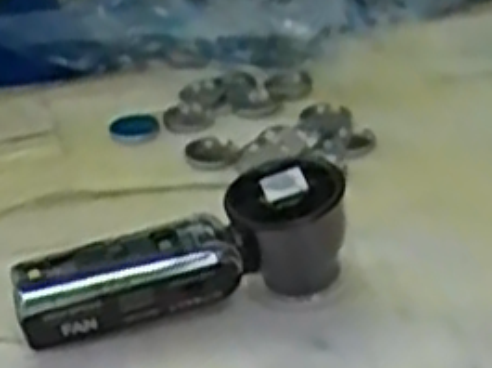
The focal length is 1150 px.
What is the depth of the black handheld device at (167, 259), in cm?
56.7
